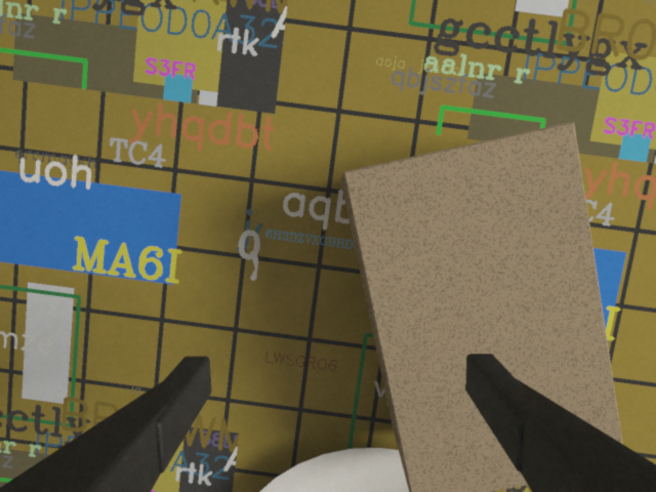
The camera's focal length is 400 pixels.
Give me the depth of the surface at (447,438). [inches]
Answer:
~6.7 in
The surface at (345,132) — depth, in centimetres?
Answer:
~21.4 cm
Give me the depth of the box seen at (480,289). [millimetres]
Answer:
~163 mm
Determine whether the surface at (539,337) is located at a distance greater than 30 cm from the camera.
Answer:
Nope
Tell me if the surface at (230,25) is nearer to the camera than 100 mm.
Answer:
Nope
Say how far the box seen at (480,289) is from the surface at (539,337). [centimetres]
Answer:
~3.2 cm
